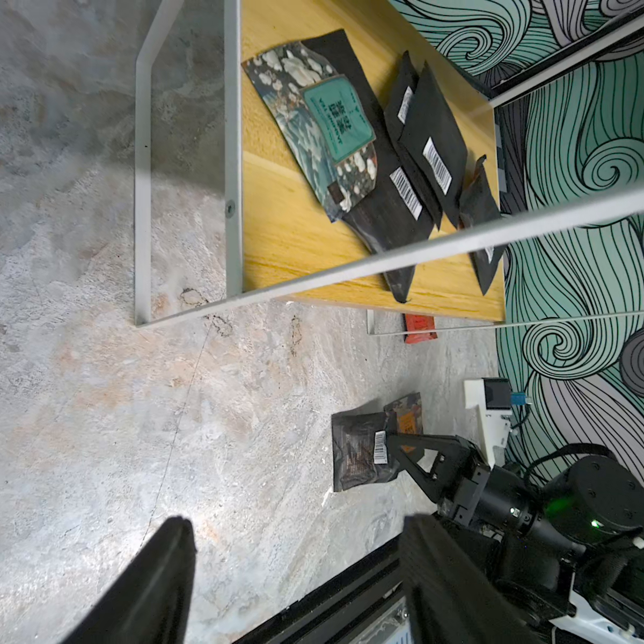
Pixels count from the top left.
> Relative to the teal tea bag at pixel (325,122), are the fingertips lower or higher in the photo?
The fingertips are lower in the photo.
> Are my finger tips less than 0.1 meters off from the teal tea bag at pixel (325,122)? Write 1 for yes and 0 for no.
0
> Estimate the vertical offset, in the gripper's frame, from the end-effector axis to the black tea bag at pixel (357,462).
You'd move 23.9 centimeters down.
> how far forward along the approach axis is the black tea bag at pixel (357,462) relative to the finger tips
25.3 centimeters ahead.
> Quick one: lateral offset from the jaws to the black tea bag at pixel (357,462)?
From here, 7.0 centimeters right.
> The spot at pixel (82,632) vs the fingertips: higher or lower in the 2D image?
The spot at pixel (82,632) is lower in the 2D image.
